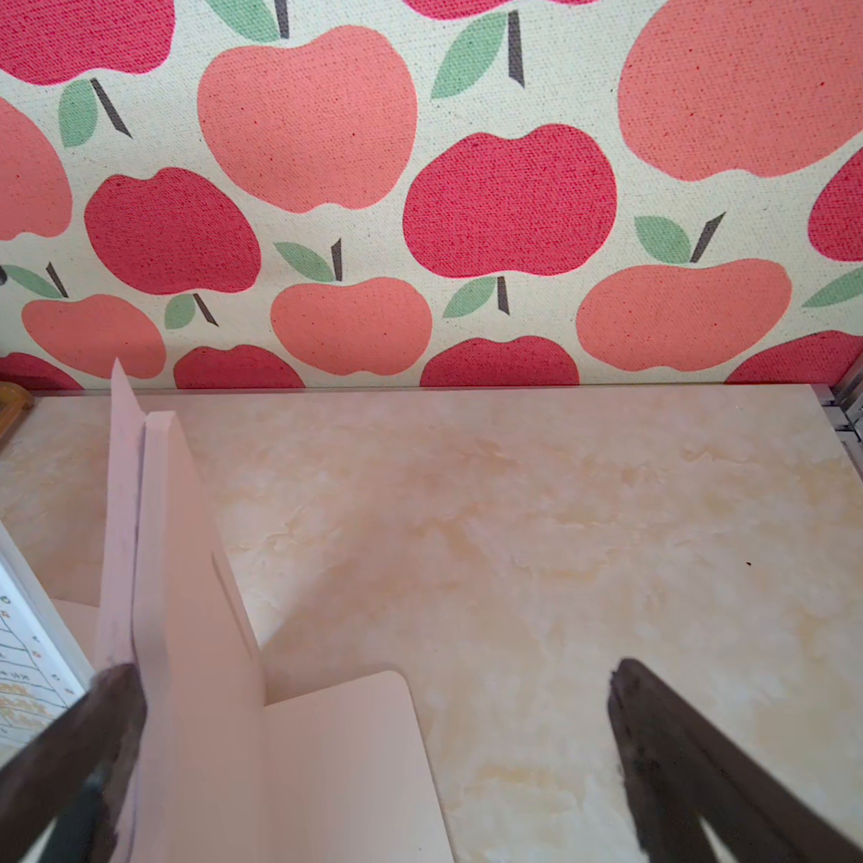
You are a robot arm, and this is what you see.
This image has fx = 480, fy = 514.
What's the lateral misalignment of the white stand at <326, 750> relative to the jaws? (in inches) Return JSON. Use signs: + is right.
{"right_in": -1.4}
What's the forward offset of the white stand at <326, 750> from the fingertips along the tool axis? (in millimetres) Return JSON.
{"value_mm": 161}
